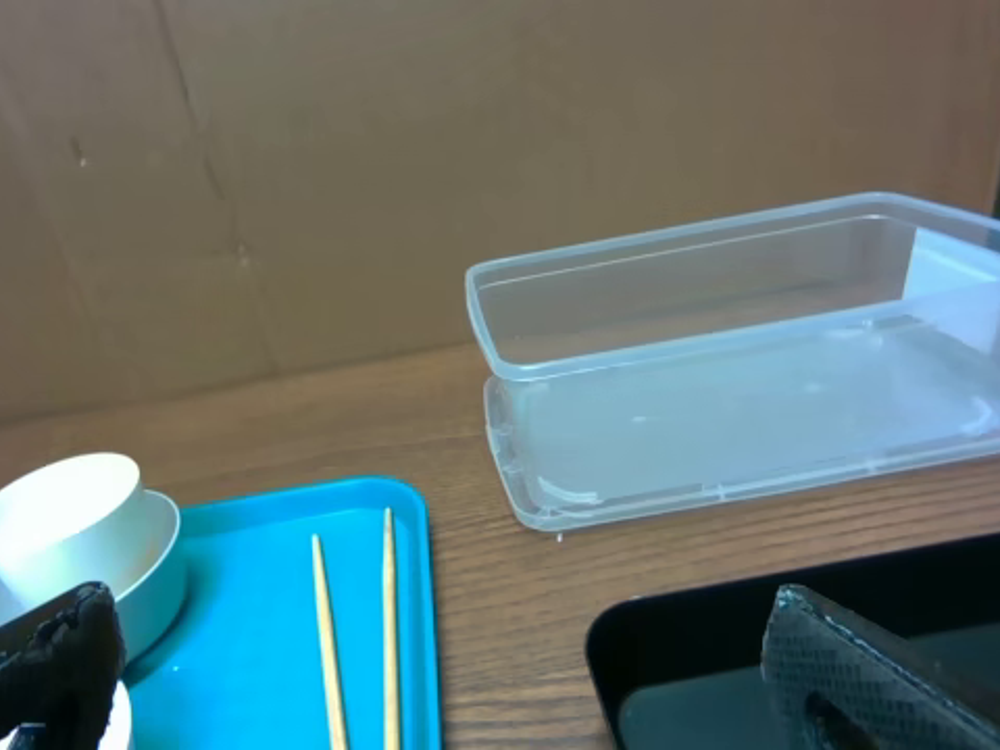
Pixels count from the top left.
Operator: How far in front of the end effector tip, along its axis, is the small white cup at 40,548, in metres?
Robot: 0.17 m
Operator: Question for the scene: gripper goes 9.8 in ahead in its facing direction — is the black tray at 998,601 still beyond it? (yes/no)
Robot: no
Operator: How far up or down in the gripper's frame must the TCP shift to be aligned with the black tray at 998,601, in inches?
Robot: down 5 in
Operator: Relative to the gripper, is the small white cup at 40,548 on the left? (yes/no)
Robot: yes
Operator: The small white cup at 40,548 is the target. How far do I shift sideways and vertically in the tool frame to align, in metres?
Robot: left 0.18 m, down 0.13 m
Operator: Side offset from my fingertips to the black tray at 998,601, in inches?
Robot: right 9 in
